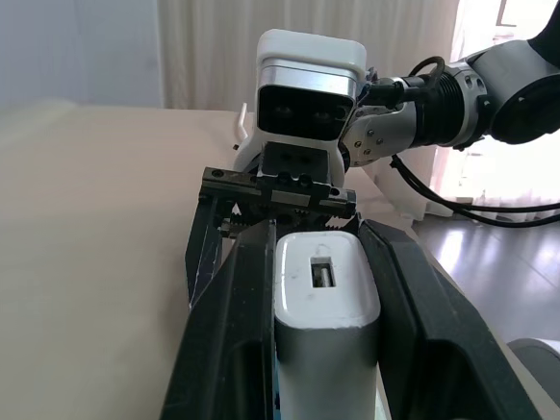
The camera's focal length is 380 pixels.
Prompt: Find the distance between the white charger seen at (323, 329) and the camera. In centimetres, please.
Response: About 7.1 cm

Prompt: Pixel (503, 17) is how far from the camera, in centimetres?
Response: About 126.0 cm

Prompt: depth from camera for pixel (361, 50)
In centimetres, please.
Response: About 15.3 cm

Prompt: Pixel (259, 256) is how far from the camera, in centimetres?
Response: About 7.9 cm

Prompt: Pixel (342, 382) or pixel (266, 179): which one is nearer the camera?
Response: Pixel (342, 382)

Prompt: distance the white charger seen at (323, 329) and pixel (266, 179)
In centimetres, please.
Response: About 11.5 cm

